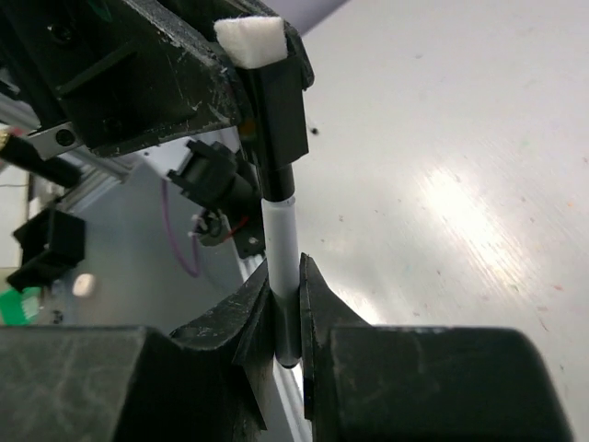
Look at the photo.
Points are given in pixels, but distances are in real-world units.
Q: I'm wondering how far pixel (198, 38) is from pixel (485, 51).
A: approximately 54.9 centimeters
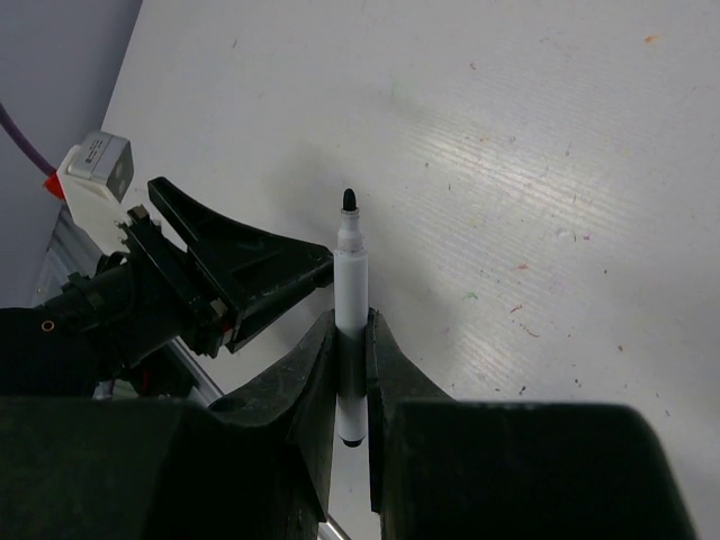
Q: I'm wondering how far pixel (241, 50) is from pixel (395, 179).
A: approximately 24.7 centimeters
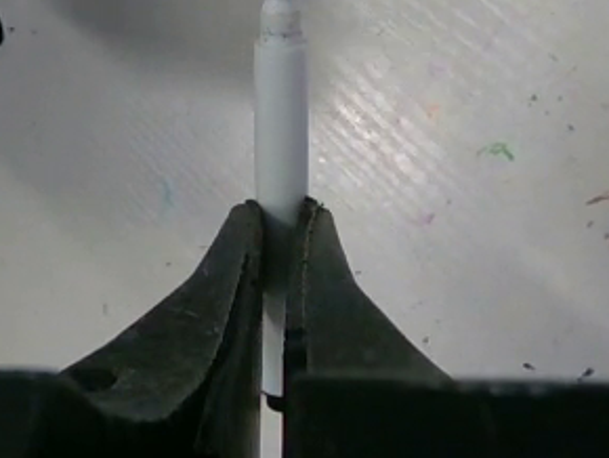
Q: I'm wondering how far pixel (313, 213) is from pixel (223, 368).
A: approximately 6.2 centimeters
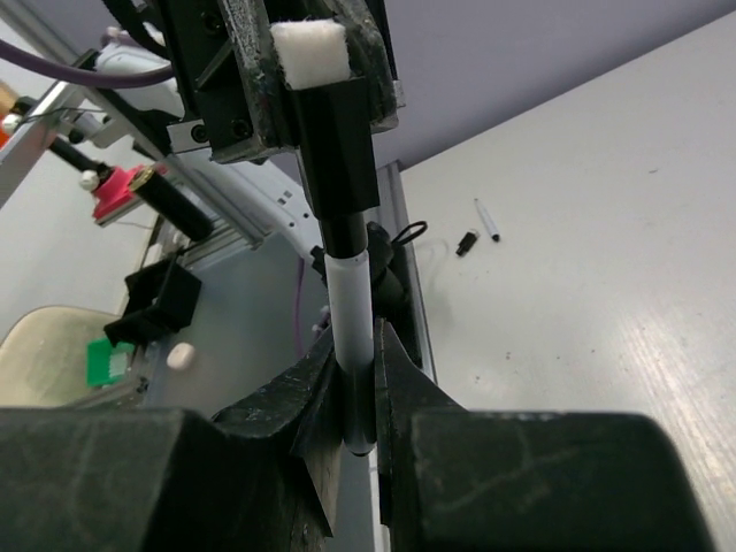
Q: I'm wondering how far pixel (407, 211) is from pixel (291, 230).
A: approximately 26.7 centimeters
